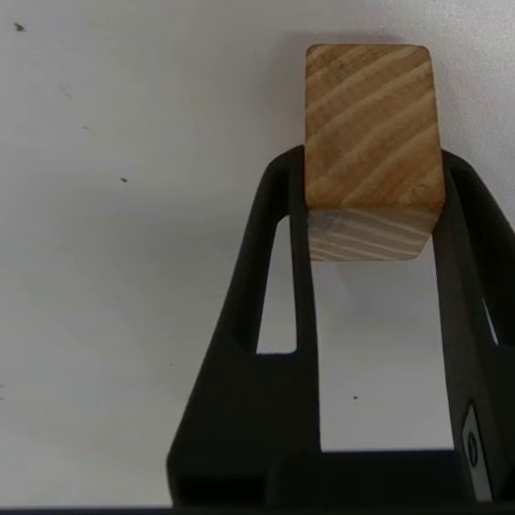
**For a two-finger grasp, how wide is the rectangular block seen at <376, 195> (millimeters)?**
24

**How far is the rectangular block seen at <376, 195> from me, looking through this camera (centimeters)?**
10.1

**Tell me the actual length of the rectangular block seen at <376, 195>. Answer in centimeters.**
4.3

